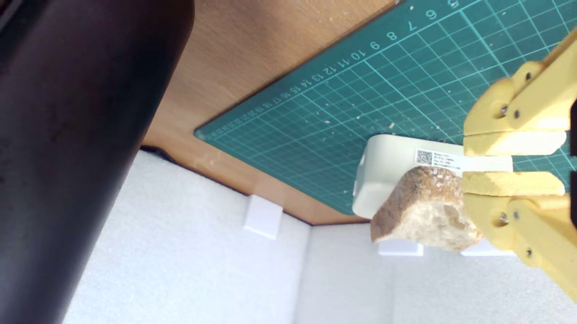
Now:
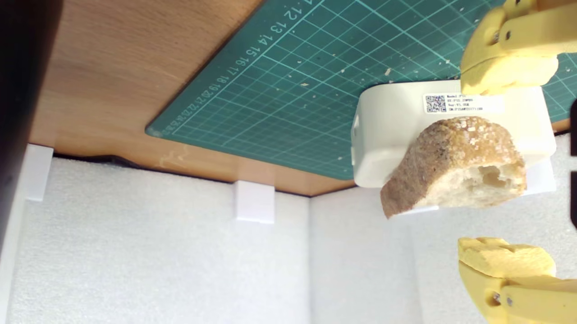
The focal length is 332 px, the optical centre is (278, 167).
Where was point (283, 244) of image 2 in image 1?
[279, 261]
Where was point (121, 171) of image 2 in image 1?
[161, 162]
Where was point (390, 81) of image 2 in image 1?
[393, 133]
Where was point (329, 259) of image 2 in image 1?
[318, 285]
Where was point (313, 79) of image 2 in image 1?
[335, 119]
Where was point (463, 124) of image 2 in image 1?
[435, 171]
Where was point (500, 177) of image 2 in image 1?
[460, 219]
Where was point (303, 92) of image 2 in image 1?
[325, 127]
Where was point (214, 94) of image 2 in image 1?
[257, 115]
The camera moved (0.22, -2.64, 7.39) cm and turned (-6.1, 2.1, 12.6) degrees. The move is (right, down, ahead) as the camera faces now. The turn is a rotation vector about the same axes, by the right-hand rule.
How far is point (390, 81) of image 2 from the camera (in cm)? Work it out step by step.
Match in image 1: (393, 133)
Lens distortion: small
With the camera's turn undone = (393, 133) rotated by (6.1, -2.1, -12.6) degrees = (368, 74)
Disparity in x = 368 − 390 = -22 px
Pixels from centre = 368 − 278 = 90 px
Depth = (focal length × move right − pixels from centre × move ahead) / disparity = (332 × 0.22 − 90 × 7.39) / (-22) = (73.04 − 665.1) / (-22) = -592.06 / (-22) = 26.9 cm
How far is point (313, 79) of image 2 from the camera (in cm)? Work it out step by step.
Match in image 1: (335, 119)
Lens distortion: small
With the camera's turn undone = (335, 119) rotated by (6.1, -2.1, -12.6) degrees = (308, 73)
Disparity in y = 73 − 79 = -6 px, too small to triangulate
Depth by eye ≈ 26.5 cm
